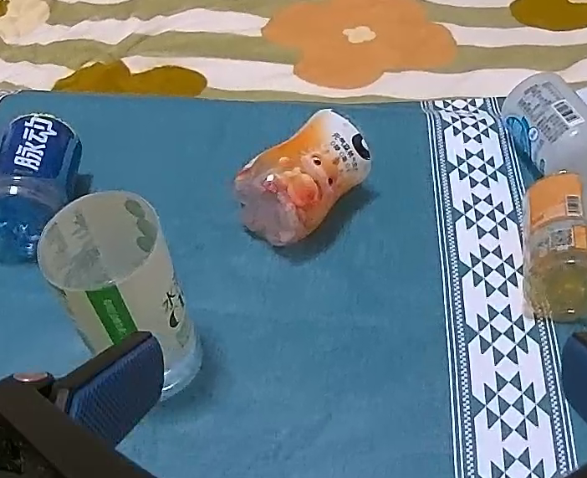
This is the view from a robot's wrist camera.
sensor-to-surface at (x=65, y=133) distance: 42 cm.
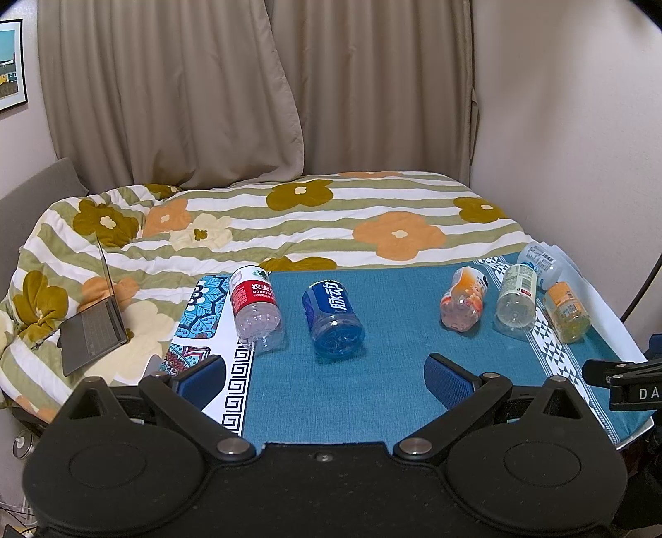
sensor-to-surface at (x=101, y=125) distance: 109 cm.
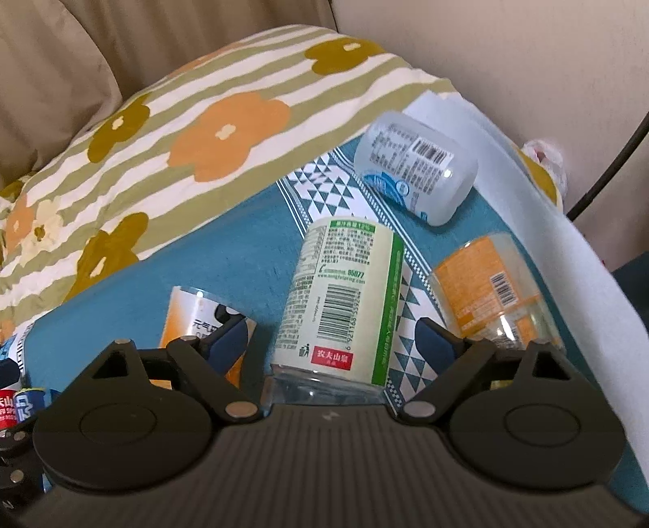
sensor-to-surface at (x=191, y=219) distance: 51 cm.
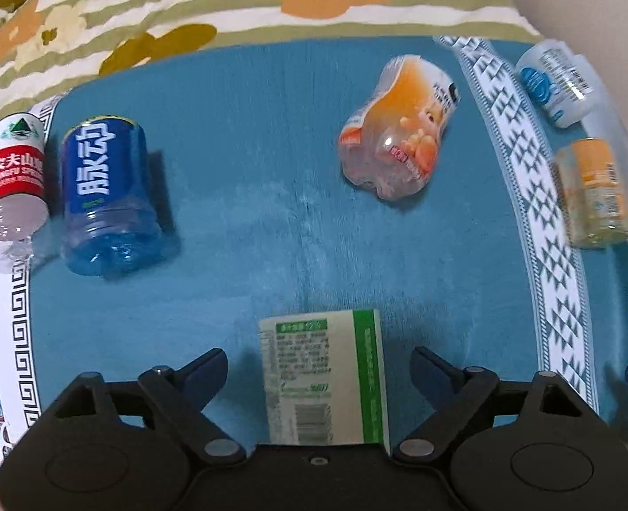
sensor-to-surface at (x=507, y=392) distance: 8 cm.
